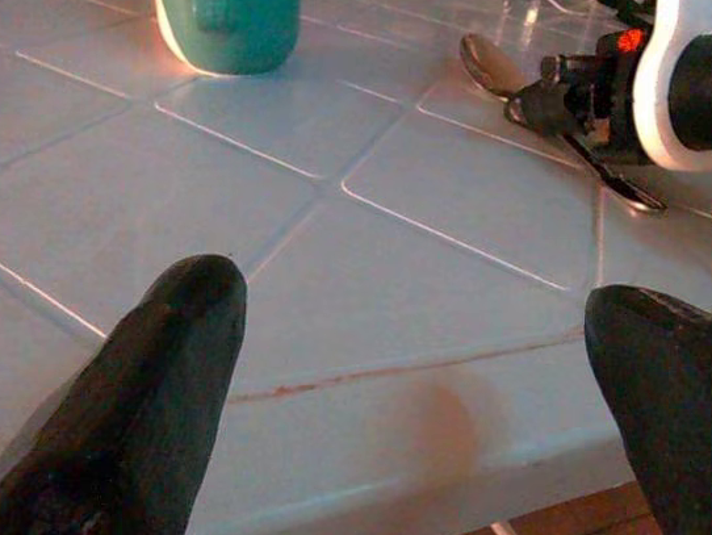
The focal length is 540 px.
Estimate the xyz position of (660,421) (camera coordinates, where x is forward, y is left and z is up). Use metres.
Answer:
(0.075, -0.044, -0.022)

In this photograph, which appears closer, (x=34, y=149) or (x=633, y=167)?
(x=34, y=149)

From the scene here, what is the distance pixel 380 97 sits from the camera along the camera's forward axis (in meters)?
0.299

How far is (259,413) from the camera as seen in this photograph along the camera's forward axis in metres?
0.129

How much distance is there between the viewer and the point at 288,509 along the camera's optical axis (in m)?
0.111

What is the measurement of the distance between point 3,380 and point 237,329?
7.2 centimetres

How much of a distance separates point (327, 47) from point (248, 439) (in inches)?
12.04

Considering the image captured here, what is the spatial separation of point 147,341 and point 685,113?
0.212m

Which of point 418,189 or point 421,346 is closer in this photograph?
point 421,346

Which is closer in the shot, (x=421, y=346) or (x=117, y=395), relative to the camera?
(x=117, y=395)

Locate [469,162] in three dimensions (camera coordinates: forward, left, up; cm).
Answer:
(24.7, -5.3, 4.9)

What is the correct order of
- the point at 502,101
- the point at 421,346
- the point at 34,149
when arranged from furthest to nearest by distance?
the point at 502,101 > the point at 34,149 > the point at 421,346

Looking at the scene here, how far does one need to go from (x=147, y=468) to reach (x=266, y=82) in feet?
0.875

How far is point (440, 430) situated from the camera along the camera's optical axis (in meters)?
0.130

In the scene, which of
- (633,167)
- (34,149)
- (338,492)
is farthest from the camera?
(633,167)

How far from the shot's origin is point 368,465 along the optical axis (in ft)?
0.397

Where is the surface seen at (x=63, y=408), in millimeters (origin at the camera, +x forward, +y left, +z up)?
(63, 34, -16)

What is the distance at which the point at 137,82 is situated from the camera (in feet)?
0.909

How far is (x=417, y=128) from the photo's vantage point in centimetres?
27.2

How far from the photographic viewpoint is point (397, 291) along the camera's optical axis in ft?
0.556

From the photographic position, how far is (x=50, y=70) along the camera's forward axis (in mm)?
278

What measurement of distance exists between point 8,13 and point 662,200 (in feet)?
1.310

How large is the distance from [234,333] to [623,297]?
67 millimetres
